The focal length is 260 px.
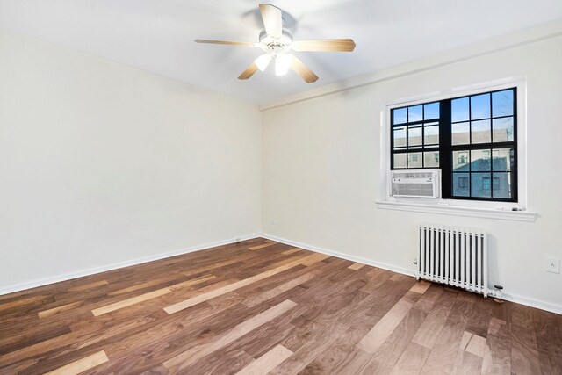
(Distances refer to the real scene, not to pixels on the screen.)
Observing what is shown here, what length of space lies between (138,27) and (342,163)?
2.86m

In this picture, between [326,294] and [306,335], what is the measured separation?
72 cm

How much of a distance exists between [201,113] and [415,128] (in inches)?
122

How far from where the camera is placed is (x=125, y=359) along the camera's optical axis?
1.66 meters

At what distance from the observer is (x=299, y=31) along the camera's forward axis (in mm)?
2441

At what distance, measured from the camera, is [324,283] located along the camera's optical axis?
9.44 feet

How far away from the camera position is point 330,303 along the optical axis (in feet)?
7.96

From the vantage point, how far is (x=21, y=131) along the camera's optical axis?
8.58 feet

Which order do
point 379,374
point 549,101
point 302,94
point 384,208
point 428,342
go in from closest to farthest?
point 379,374 → point 428,342 → point 549,101 → point 384,208 → point 302,94

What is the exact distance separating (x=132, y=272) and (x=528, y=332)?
3.88 metres

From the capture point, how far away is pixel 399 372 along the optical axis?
157cm

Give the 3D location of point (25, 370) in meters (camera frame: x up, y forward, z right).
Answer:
(-1.11, 1.56, -1.54)

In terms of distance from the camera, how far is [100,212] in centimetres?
312

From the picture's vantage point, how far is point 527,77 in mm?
2416

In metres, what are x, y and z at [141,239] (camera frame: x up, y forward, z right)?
(-0.70, 3.48, -1.88)

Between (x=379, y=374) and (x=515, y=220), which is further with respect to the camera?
(x=515, y=220)

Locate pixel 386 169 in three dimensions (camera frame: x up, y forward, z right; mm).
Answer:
(235, 3449, 1419)

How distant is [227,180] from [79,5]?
2820mm

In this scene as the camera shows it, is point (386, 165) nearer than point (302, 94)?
Yes

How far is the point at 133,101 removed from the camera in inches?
132

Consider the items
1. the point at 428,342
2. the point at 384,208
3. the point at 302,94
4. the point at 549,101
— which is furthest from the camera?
the point at 302,94

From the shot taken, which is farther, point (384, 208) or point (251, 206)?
point (251, 206)

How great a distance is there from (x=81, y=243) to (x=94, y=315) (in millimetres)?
1193
